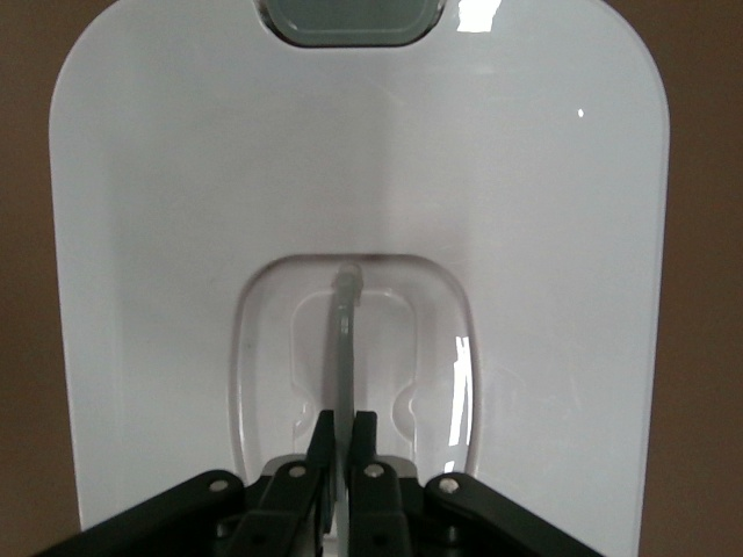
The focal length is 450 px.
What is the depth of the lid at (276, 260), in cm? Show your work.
Physical size ≈ 23.6 cm
Endpoints: (56, 248), (660, 281)
Apparent size = √((660 − 56)² + (281 − 248)²) = 605 px
Distance = focal length × physical size / apparent size = 450 × 23.6 / 605 = 17.6 cm
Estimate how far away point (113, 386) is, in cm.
18.1
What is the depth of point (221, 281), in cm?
17.6
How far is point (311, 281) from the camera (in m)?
0.175
